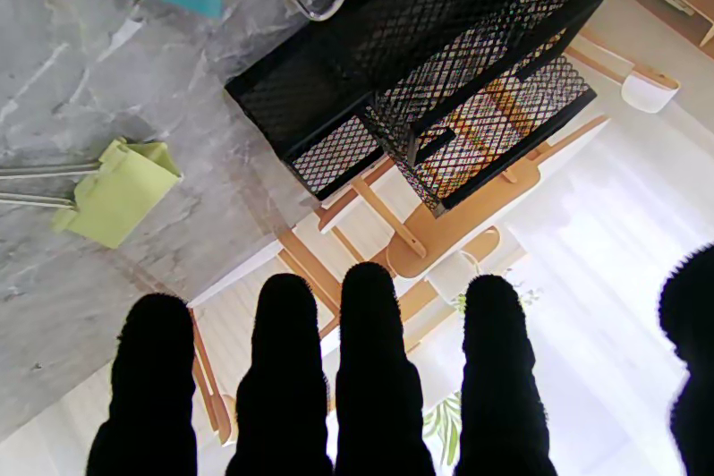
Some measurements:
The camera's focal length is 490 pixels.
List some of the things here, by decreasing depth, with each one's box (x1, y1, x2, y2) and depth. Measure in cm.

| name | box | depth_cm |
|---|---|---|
| wooden chair | [317, 157, 426, 262] | 51.8 |
| wooden chair | [565, 29, 681, 114] | 50.8 |
| wooden chair | [278, 230, 341, 338] | 50.2 |
| wooden chair | [191, 308, 236, 445] | 48.6 |
| green potted plant | [423, 391, 462, 467] | 44.6 |

